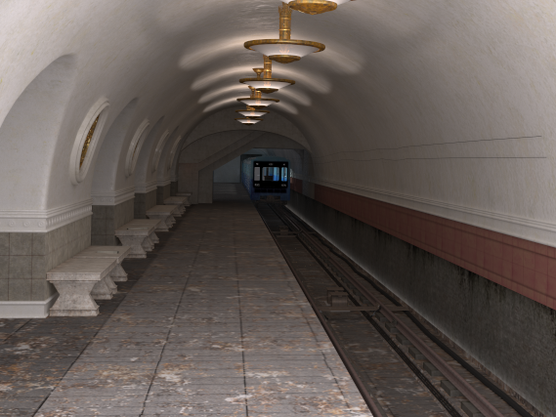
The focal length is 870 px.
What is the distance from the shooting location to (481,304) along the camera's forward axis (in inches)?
485

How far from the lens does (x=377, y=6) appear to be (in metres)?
10.6

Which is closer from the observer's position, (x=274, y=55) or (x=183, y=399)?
(x=183, y=399)

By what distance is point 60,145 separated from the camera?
1029 centimetres

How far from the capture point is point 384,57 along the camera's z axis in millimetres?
13211

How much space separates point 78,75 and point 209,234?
482 inches

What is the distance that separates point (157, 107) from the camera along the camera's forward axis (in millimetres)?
18272

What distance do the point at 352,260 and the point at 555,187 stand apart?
1585 cm

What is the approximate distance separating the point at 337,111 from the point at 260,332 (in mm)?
13384

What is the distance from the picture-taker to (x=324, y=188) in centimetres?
3188

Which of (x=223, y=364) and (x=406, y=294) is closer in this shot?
(x=223, y=364)

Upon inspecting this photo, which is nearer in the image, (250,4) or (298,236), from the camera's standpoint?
(250,4)

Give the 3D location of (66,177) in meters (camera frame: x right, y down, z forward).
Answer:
(-2.66, -0.40, 11.22)

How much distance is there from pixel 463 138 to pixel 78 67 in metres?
5.61

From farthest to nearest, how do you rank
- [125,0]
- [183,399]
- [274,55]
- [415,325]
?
1. [415,325]
2. [274,55]
3. [125,0]
4. [183,399]

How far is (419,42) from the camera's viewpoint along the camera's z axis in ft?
36.4

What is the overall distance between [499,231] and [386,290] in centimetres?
852

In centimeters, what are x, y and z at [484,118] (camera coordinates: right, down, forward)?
(264, -115, 1090)

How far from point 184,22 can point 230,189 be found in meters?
42.8

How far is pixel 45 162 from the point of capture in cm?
1006

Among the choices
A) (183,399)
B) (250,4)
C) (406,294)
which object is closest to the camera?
(183,399)

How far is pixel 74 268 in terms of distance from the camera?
10696 mm

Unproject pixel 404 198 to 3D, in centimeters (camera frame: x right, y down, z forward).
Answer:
(252, -19, 1724)
